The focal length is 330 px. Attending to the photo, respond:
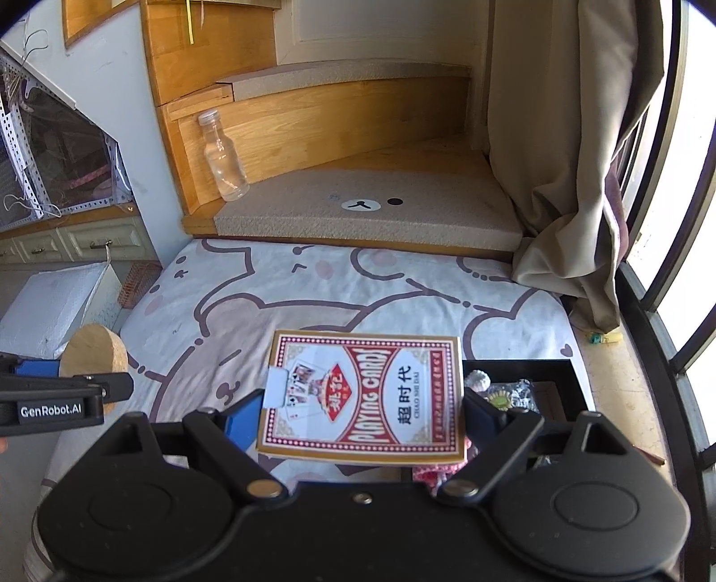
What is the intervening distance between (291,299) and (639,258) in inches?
24.67

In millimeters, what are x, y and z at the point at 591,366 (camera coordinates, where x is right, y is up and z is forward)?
(378, -96, 458)

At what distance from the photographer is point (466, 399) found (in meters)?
0.11

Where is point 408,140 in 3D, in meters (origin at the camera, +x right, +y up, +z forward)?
(0.117, 0.461, 0.823)

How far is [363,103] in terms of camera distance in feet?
2.19

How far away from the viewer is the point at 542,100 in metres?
0.43

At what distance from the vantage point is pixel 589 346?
0.49m

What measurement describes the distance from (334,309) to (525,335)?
278 millimetres

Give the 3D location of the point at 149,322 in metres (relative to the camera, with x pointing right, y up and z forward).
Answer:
(-0.349, -0.021, 0.454)

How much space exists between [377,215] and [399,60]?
0.50 m

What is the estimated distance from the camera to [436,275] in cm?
52.8

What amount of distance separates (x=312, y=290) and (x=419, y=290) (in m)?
0.16

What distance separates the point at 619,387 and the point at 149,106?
0.94 metres

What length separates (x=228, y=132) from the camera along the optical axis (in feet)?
1.77

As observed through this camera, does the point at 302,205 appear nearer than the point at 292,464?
No

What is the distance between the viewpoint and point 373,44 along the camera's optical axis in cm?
74.7

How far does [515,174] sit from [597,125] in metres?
0.26

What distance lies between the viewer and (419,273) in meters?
0.53

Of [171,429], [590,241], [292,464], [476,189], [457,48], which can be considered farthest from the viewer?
[457,48]

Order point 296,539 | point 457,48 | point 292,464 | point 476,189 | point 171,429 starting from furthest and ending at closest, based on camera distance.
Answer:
point 457,48 → point 476,189 → point 292,464 → point 171,429 → point 296,539

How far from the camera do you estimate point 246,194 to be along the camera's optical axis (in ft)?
2.00

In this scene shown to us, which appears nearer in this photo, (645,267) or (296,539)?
(296,539)

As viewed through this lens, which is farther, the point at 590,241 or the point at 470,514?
the point at 590,241
